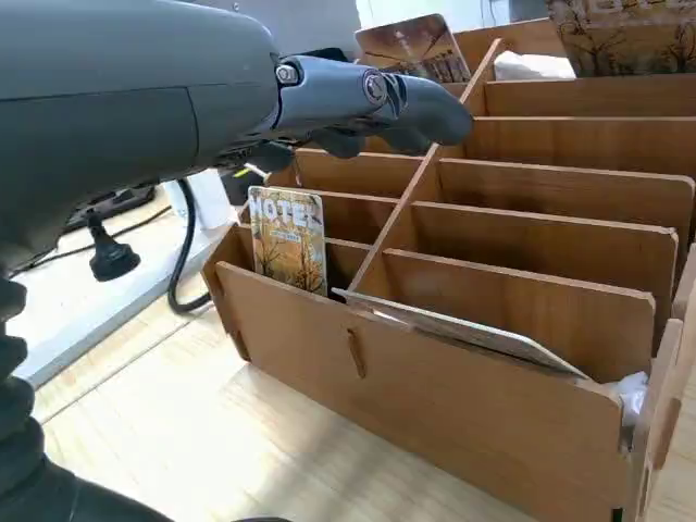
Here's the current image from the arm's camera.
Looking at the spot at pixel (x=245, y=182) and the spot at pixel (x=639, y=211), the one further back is the spot at pixel (x=245, y=182).
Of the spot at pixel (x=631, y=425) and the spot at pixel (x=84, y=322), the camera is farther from the spot at pixel (x=84, y=322).
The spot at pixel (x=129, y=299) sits 341 millimeters from the camera.
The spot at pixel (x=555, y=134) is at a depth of 175 millimeters.
